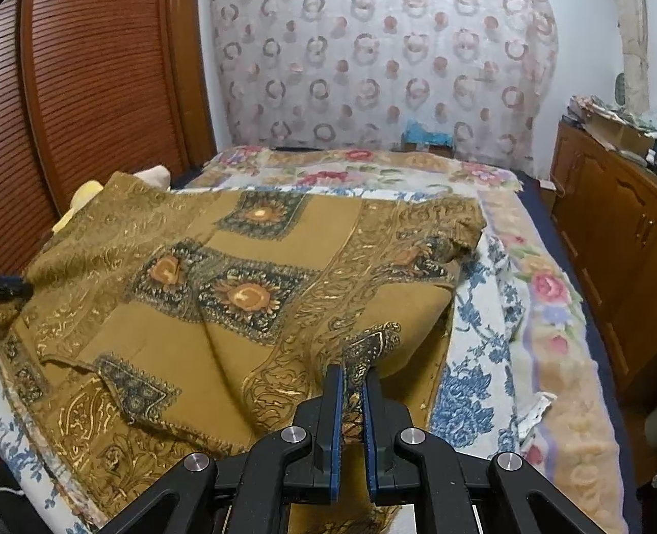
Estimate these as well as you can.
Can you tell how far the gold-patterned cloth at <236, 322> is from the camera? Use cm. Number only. 21.5
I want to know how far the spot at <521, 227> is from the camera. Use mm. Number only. 842
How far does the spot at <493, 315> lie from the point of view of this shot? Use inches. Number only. 8.6
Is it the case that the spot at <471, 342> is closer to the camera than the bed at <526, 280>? yes
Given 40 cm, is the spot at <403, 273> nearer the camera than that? yes
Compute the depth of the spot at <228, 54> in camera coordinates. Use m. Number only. 1.844
